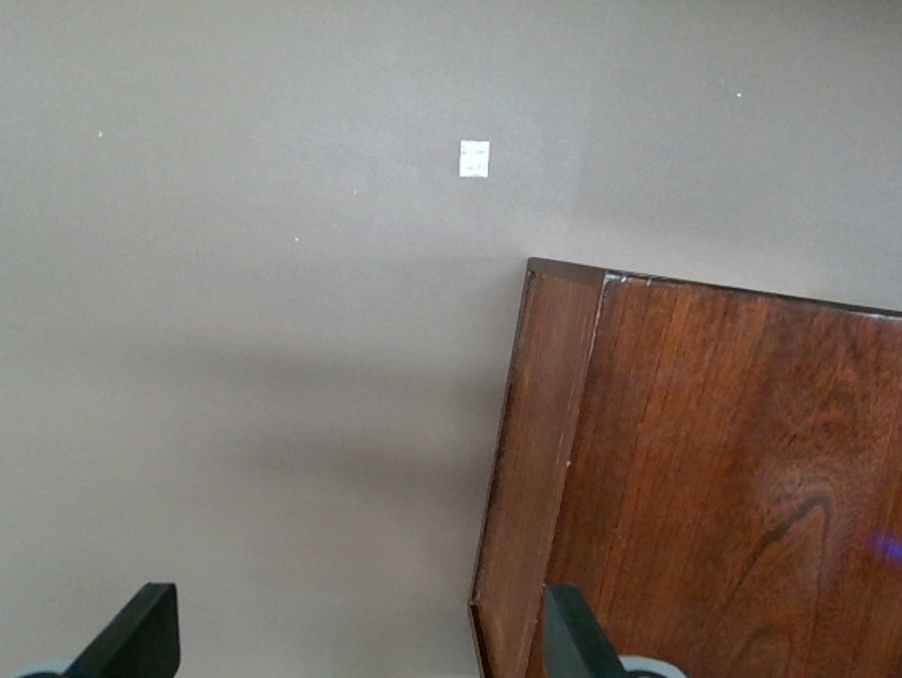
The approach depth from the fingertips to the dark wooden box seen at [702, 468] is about 200 millimeters.
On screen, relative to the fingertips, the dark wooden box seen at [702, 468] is higher.
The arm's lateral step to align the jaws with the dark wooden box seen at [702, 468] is 187 millimeters to the right.
